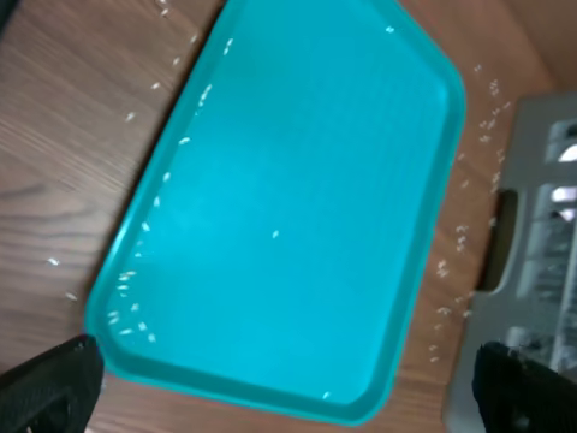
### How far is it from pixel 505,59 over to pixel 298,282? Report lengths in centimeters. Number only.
47.1

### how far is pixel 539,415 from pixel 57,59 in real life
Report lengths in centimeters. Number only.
29.5

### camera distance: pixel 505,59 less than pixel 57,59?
No

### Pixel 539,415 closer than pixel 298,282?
Yes

